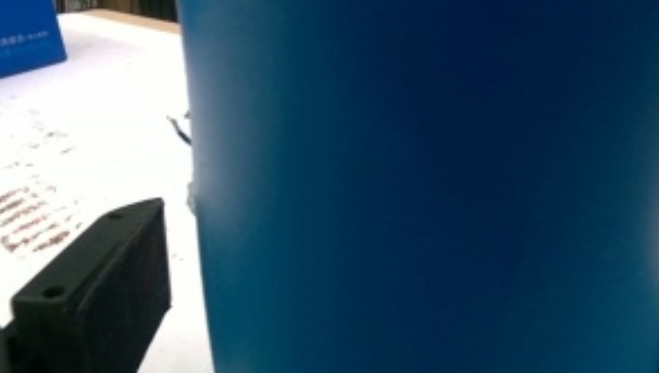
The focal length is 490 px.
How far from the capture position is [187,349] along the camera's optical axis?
15.7cm

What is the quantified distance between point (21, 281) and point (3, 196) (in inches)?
3.06

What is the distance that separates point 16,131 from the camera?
307 millimetres

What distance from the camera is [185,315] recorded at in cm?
17.1

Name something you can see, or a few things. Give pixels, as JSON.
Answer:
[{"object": "bottle", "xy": [455, 99]}]

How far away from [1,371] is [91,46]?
50.6cm

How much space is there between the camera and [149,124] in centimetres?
31.5

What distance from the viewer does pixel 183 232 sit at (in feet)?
0.699

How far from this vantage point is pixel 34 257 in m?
0.197

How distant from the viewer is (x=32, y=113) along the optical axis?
0.334 meters

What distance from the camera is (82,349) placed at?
0.064 m

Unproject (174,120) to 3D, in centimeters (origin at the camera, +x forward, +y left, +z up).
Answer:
(31.4, 10.1, 4.3)

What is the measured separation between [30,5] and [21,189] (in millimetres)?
240

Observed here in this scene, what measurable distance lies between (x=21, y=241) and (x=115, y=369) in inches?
6.65

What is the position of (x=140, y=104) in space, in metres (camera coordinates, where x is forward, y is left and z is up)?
(0.347, 0.137, 0.059)
